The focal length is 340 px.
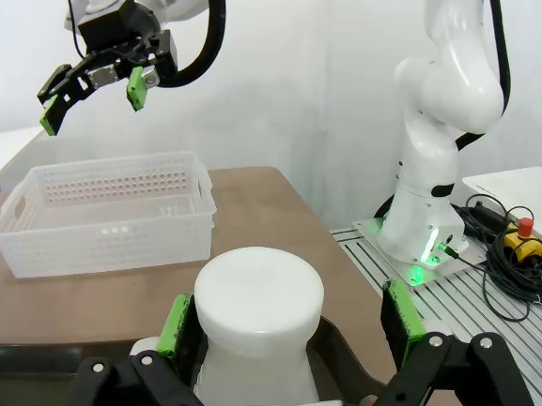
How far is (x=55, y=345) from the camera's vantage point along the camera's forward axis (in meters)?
0.24

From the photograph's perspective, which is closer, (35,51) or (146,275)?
(146,275)

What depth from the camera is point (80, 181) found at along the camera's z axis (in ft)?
1.63

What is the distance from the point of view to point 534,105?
66.73 inches

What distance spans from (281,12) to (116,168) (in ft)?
3.26

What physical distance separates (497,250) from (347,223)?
1.04 metres

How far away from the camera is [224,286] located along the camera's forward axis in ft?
0.41

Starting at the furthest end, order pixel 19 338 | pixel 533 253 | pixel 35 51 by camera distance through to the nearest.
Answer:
pixel 35 51 → pixel 533 253 → pixel 19 338

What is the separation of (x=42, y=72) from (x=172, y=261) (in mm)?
1024

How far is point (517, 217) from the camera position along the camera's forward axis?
2.419 ft

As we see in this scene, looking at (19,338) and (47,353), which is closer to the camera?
(47,353)

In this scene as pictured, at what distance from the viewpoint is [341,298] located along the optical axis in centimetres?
37.3

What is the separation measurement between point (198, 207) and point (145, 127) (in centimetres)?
87.5

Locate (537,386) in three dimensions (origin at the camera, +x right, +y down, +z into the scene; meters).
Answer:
(0.421, 0.294, 0.360)

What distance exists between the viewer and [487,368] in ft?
0.25

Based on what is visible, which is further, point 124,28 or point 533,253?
point 533,253

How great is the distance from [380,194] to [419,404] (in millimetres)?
1668

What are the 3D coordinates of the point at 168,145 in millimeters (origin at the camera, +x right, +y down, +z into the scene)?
(-399, -222, 1273)

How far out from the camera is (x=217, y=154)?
1.37m

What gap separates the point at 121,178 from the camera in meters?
0.52

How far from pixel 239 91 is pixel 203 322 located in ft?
4.12

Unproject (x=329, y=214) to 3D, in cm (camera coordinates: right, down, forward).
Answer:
(28.4, 5.5, 164.6)

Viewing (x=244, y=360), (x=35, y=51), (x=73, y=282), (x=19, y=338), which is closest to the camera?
(x=244, y=360)
